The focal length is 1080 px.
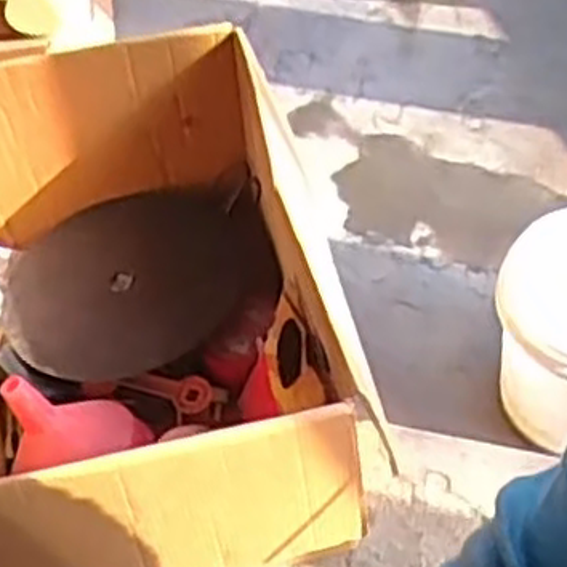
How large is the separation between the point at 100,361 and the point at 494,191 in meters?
0.535

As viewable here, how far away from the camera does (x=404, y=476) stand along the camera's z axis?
1.151 m

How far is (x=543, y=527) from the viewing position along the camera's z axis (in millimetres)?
329

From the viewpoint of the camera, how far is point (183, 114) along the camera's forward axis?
1.282 metres

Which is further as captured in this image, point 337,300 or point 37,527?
point 337,300

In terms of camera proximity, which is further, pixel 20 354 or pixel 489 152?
pixel 489 152

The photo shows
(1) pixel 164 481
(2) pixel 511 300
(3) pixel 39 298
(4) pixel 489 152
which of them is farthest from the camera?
(4) pixel 489 152

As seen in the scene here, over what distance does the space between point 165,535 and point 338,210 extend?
0.587 metres

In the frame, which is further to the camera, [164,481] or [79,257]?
[79,257]

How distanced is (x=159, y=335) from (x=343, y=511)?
1.322ft

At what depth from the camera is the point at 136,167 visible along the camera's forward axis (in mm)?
1341

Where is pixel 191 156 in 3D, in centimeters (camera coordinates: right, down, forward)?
(-11.2, -15.4, 133.6)

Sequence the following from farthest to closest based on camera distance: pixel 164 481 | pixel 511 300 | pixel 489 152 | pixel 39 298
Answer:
pixel 489 152
pixel 39 298
pixel 511 300
pixel 164 481

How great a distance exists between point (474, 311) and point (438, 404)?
5.51 inches

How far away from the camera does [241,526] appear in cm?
92.0

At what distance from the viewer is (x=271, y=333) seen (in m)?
1.133

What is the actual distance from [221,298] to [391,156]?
0.328m

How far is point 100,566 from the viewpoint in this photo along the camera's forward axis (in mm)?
927

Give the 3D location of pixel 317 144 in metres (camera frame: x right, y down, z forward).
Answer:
(0.046, -0.181, 1.439)

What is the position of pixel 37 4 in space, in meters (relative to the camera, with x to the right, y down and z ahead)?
(-0.306, -0.347, 1.393)

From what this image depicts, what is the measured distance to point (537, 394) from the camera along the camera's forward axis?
1.074 meters

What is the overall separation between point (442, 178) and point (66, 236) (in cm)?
48.7

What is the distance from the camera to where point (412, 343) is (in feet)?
3.983
